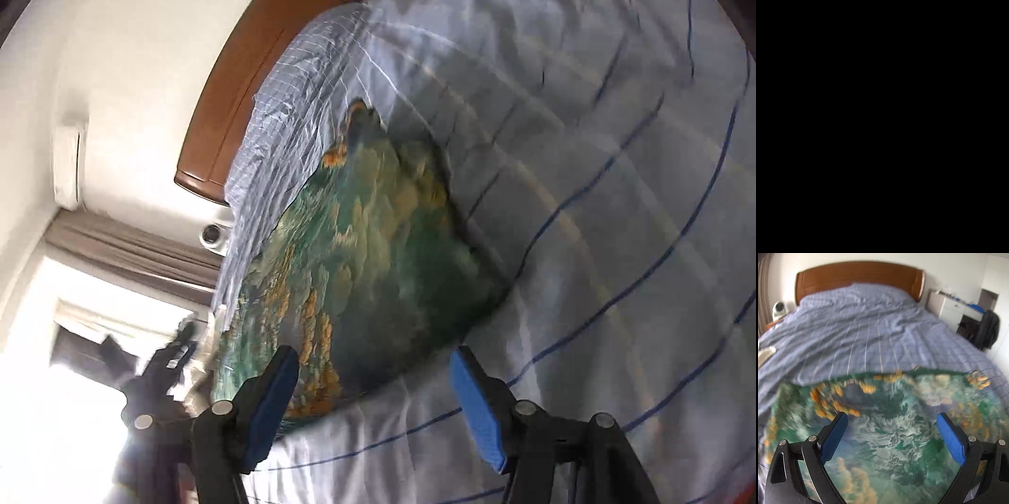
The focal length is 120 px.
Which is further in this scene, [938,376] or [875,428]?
[938,376]

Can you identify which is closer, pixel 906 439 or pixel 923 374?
pixel 906 439

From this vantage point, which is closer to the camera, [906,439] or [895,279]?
[906,439]

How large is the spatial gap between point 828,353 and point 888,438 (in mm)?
327

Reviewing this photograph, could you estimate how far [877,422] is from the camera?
17.3 centimetres

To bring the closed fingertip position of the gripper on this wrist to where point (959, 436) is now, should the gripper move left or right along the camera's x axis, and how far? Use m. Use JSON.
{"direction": "right", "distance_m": 0.045}

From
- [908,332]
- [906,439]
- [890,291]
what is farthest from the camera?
[890,291]

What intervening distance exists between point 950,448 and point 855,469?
12.1 cm

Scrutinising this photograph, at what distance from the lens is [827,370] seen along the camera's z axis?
0.314 m

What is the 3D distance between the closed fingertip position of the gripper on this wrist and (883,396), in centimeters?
7.8

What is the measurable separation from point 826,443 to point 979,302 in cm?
300.1

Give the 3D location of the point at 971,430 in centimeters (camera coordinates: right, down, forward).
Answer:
(16.9, 10.2, 16.8)

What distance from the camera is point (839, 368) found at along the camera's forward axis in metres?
0.325

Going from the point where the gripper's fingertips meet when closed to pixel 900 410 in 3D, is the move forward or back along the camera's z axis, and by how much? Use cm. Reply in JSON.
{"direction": "forward", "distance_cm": 6.0}

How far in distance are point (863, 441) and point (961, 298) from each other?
8.490 feet

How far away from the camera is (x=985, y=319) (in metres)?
1.105

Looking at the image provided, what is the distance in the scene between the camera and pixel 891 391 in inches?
8.46

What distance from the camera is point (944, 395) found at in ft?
0.739

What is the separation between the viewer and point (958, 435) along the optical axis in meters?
0.067

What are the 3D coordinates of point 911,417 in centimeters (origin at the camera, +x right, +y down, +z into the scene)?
(4.5, 6.2, 17.9)

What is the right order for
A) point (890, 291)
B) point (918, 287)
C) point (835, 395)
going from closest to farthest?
point (835, 395), point (890, 291), point (918, 287)

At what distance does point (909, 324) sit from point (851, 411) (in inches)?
24.65

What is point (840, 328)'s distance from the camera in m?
0.512

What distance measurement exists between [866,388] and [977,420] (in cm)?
24.3

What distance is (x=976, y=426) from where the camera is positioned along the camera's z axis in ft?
0.572

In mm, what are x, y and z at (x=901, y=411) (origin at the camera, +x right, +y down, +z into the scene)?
(30, 54, 188)

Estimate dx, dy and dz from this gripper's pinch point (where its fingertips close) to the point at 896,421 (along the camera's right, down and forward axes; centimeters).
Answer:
(1.1, 2.8, 4.8)
